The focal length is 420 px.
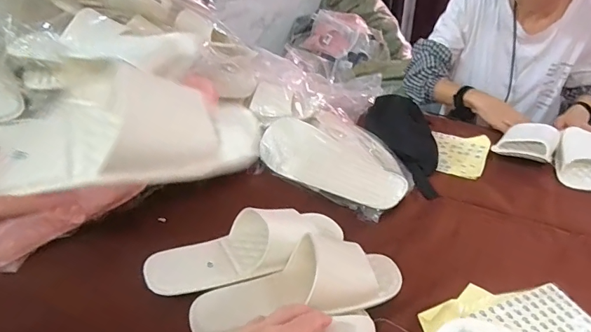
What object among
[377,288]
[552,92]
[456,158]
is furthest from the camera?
[552,92]

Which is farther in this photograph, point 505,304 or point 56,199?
point 505,304

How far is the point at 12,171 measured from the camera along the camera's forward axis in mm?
401

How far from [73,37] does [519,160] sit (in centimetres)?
82.9

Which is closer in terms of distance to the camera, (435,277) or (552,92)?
(435,277)

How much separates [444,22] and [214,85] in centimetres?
64.2

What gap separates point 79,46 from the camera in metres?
0.735

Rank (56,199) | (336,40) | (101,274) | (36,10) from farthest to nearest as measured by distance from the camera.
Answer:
(336,40)
(36,10)
(101,274)
(56,199)

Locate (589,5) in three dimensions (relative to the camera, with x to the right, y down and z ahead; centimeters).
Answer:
(67.5, -36.9, 92.8)

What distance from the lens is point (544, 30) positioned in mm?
981

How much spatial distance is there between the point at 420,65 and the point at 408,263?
68.6 centimetres

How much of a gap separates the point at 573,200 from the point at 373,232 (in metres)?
0.403

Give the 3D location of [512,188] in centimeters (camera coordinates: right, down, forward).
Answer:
(40.4, 4.2, 74.4)

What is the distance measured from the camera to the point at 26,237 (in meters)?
0.588

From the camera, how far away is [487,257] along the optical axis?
0.585 metres

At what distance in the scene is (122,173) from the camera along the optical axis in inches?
15.79

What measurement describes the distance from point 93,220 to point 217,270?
0.223 meters

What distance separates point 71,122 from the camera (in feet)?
1.373

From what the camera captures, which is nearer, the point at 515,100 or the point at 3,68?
the point at 3,68

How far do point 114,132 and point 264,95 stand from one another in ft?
1.535

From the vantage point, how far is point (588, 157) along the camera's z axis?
761 mm

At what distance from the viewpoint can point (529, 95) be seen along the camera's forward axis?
3.456ft

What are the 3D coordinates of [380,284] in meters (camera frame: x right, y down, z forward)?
(0.101, 0.140, 0.485)
